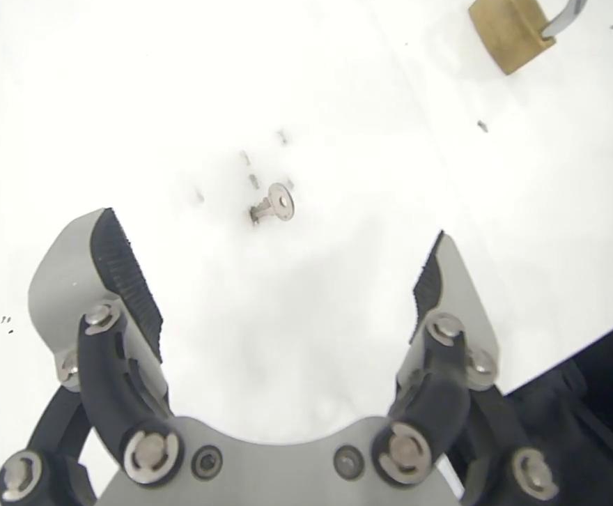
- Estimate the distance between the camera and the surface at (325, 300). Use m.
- Approximately 0.196 m
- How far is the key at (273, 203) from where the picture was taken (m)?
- Approximately 0.188 m
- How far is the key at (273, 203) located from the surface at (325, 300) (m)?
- Approximately 0.063 m
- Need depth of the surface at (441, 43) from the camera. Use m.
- Approximately 0.185 m
